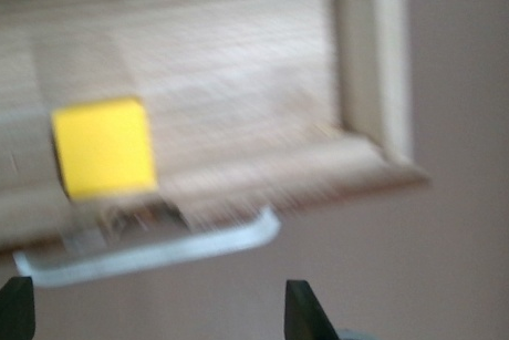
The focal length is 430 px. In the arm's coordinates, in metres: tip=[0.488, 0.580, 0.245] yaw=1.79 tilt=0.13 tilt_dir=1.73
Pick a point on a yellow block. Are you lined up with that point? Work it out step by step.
Yellow block: pixel (104, 152)
Where the gripper would land: (153, 223)
Offset right in the image ≈ -0.026 m
Offset up in the image ≈ 0.039 m
Image right, in the arm's axes = (cos(yaw), sin(yaw)) = (cos(1.79), sin(1.79)) = (-0.217, 0.976)
Image up, in the arm's axes = (-sin(yaw), cos(yaw)) = (-0.976, -0.217)
Move = offset right · image right + offset up · image up = -0.026 · (-0.217, 0.976) + 0.039 · (-0.976, -0.217) = (-0.032, -0.034) m
New position = tip + move = (0.488, 0.580) + (-0.032, -0.034) = (0.456, 0.546) m
Length of the move = √((-0.032)² + (-0.034)²) = 0.047 m
Lined up (within 0.02 m)? 0.047 ≥ 0.02, so no
